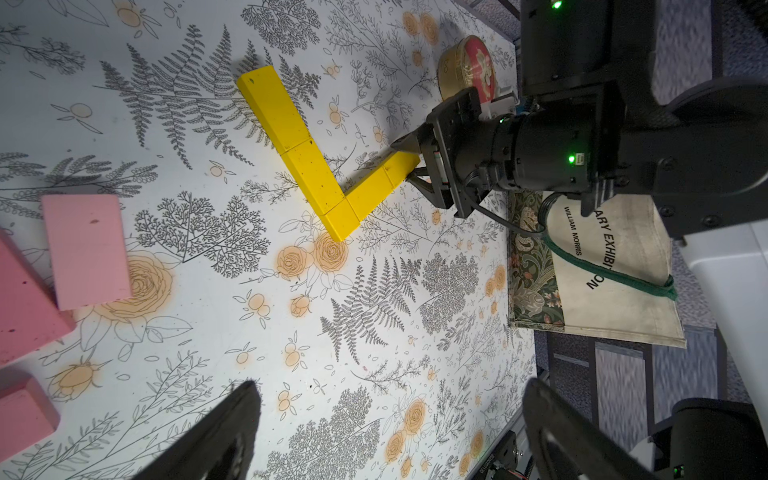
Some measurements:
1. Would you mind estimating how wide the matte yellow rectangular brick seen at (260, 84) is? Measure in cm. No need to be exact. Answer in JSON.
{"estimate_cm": 3}
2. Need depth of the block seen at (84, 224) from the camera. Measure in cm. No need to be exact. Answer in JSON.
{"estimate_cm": 15}
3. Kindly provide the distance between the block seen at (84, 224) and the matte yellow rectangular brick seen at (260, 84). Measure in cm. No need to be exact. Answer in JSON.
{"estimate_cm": 14}
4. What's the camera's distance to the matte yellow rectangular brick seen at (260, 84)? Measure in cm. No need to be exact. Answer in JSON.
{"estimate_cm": 22}
